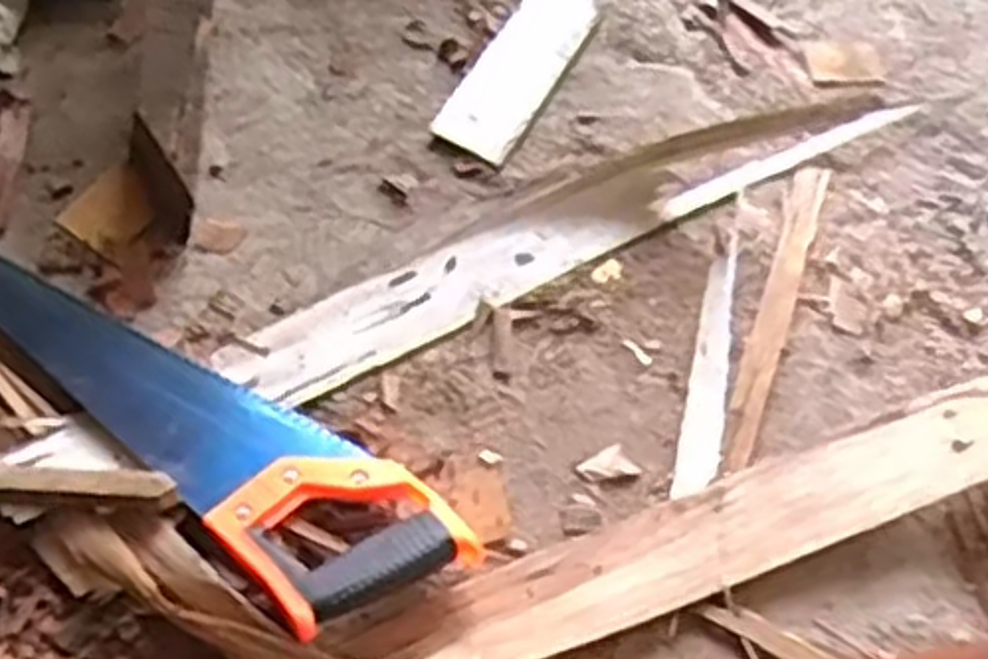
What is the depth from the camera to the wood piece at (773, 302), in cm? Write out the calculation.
Edges: (813, 167), (731, 472)
Physical size across the view: about 22.7 cm
Size in pixels = sqrt((813 - 731)^2 + (472 - 167)^2) = 316 px
Focal length: about 1240 px
Depth = focal length * physical size / size in pixels = 1240 * 22.7 / 316 = 89.1 cm
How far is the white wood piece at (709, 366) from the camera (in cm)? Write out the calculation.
Edges: (730, 233), (692, 495)
Physical size across the view: about 18.1 cm
Size in pixels = sqrt((730 - 692)^2 + (495 - 233)^2) = 265 px
Depth = focal length * physical size / size in pixels = 1240 * 18.1 / 265 = 84.7 cm
